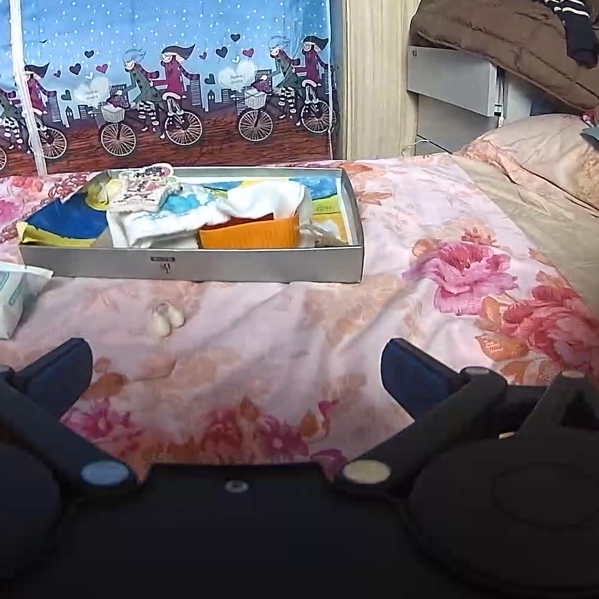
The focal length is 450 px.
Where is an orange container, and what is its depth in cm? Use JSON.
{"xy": [266, 232], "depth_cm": 40.9}
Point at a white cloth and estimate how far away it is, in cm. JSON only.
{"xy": [194, 207], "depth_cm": 42.8}
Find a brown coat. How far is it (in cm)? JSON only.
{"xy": [478, 9], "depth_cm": 72.1}
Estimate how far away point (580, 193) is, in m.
0.528
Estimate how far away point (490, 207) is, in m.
0.514
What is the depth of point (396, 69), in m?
1.091
